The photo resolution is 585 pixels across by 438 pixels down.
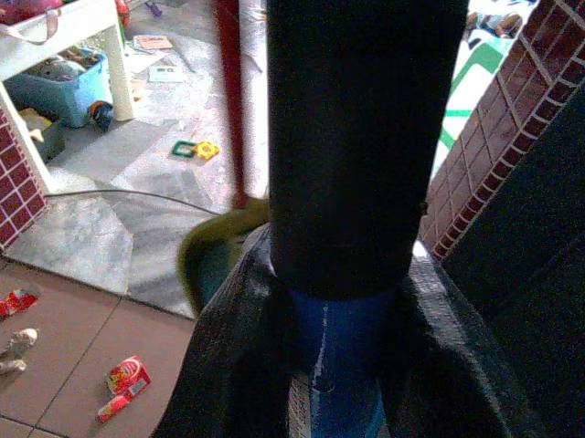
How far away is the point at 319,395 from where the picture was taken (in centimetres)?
7.6

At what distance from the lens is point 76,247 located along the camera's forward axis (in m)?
0.939

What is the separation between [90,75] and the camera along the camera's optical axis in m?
1.185

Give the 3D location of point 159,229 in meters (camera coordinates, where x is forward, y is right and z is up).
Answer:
(1.019, -0.370, -0.039)

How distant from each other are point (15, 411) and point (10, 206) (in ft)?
1.499

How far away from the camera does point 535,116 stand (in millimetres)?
390

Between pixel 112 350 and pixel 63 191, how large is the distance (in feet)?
1.697

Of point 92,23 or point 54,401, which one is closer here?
point 54,401

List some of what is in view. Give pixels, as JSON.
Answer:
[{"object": "broom handle", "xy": [233, 100]}]

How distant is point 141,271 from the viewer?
0.926 metres

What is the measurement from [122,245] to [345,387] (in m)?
1.005

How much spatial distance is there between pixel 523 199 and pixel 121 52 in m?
1.197

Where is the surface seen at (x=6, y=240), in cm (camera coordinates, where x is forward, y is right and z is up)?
(90.0, -70.3, -6.1)

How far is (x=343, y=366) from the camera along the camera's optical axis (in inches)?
2.76

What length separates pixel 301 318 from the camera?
6.7cm

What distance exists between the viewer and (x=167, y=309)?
875 mm

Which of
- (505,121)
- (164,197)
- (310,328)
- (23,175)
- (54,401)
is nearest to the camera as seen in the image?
(310,328)

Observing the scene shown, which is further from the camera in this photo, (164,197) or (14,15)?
(164,197)
